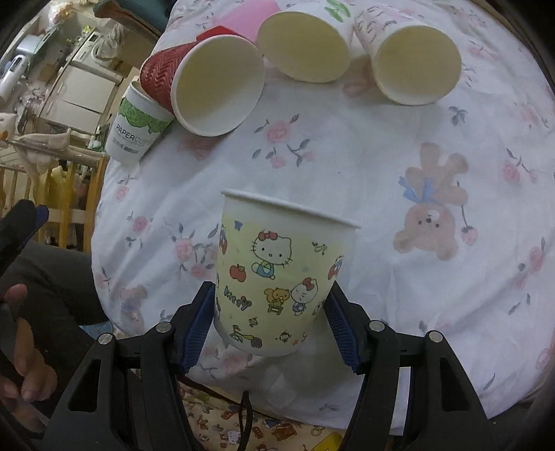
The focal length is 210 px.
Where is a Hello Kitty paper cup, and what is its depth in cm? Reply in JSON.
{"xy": [281, 274], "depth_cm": 7.9}
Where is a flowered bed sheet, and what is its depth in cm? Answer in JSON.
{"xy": [399, 167], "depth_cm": 11.4}
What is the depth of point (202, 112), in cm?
14.5
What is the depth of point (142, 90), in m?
0.151
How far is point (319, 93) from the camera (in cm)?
14.2
